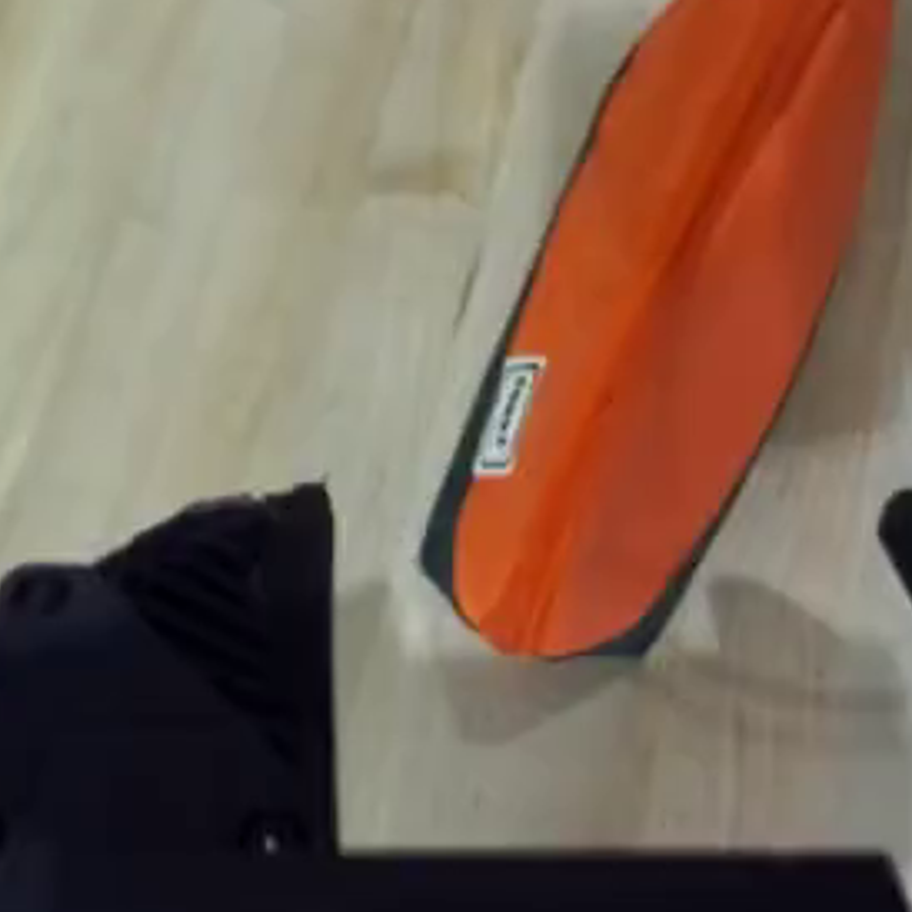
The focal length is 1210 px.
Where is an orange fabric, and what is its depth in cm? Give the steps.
Location: (703, 218)
Edges: (547, 244), (803, 347)
Apparent span = √((803 − 547)² + (347 − 244)²) = 276 px
Real span ≈ 8.2 cm
Distance = focal length × real span ÷ apparent span = 1210 × 8.2 ÷ 276 = 35.9 cm
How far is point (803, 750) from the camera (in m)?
0.359
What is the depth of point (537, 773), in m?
0.369
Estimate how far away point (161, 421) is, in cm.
42.4
